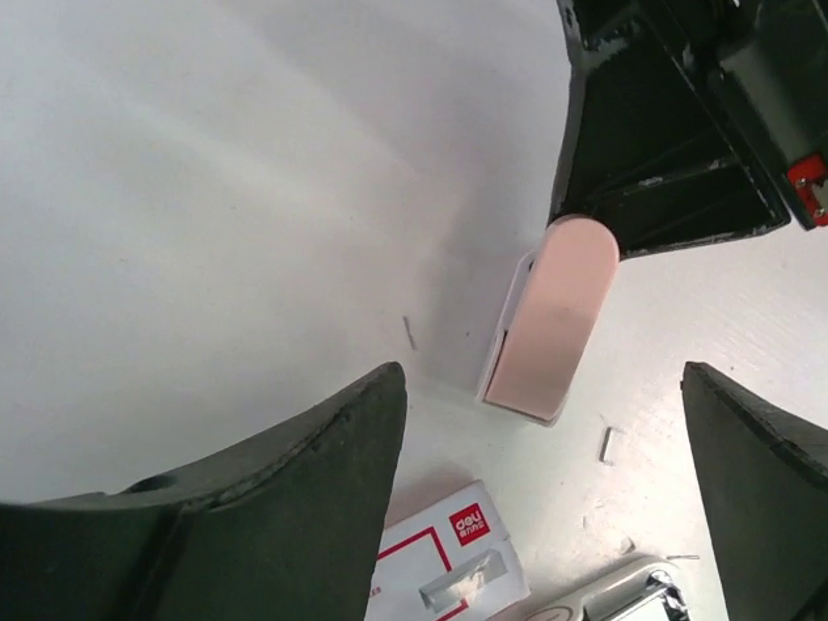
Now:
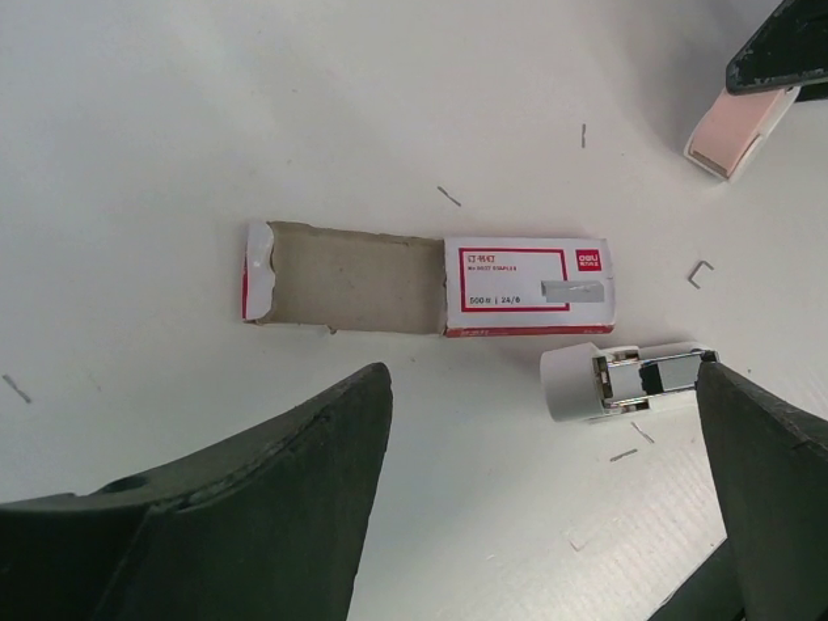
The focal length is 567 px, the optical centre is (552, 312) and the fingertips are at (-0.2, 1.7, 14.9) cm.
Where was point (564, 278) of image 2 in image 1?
[446, 568]
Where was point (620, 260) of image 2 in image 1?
[505, 490]
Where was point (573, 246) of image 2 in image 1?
[444, 515]
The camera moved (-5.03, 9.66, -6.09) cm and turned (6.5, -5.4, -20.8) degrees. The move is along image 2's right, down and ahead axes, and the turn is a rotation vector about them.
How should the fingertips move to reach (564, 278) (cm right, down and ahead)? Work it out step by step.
In image 1: (446, 568)
Lens distortion: small
Without the rotation = (446, 568) rotated by (-6.5, 5.4, 20.8) degrees = (397, 594)
Shift in y = 594 - 278 = 316 px
Pixels from centre = 594 - 312 = 282 px
Depth = (focal length * move down - pixels from centre * move ahead) / shift = (567 * 9.66 - 282 * (-6.09)) / 316 = (5477.22 - (-1717.38)) / 316 = 7194.6 / 316 = 22.8 cm
Right of the camera = (x - centre x) * depth / focal length = (564 - 552) * 22.8 / 567 = 0.5 cm
Down from the camera = (y - centre y) * depth / focal length = (278 - 312) * 22.8 / 567 = -1.4 cm
Offset = (right, down, depth) - fingertips = (0.5, -1.4, 22.8) - (-0.2, 1.7, 14.9) = (0.7, -3.1, 7.9) cm
Between the fingers? no
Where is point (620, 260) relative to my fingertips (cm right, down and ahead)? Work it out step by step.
In image 1: (505, 490)
Lens distortion: small
Without the rotation = (505, 490) rotated by (-6.5, 5.4, 20.8) degrees = (483, 540)
Shift in y = 540 - 260 = 280 px
Pixels from centre = 540 - 312 = 228 px
Depth = (focal length * move down - pixels from centre * move ahead) / shift = (567 * 9.66 - 228 * (-6.09)) / 280 = (5477.22 - (-1388.52)) / 280 = 6865.74 / 280 = 24.5 cm
Right of the camera = (x - centre x) * depth / focal length = (620 - 552) * 24.5 / 567 = 2.9 cm
Down from the camera = (y - centre y) * depth / focal length = (260 - 312) * 24.5 / 567 = -2.2 cm
Offset = (right, down, depth) - fingertips = (2.9, -2.2, 24.5) - (-0.2, 1.7, 14.9) = (3.1, -3.9, 9.6) cm
Between the fingers? no
